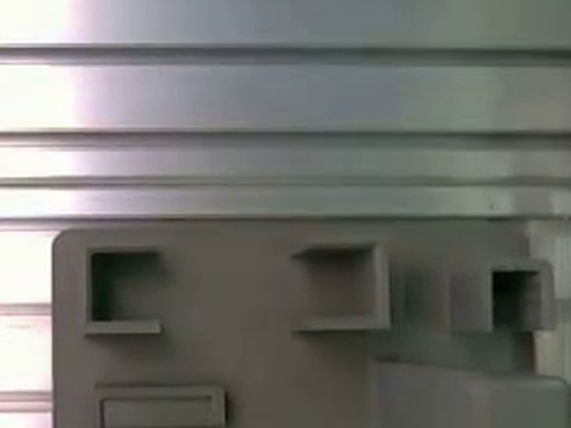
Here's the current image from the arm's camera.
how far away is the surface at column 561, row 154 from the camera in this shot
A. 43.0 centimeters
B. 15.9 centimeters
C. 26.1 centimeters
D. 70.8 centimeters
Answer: A.
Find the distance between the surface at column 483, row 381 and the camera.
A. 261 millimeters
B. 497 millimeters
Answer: A.
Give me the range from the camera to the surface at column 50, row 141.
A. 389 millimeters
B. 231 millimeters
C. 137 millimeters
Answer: A.
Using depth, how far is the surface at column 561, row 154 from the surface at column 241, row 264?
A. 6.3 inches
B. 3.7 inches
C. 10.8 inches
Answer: A.
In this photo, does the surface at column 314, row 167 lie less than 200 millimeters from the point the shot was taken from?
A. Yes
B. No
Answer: B.
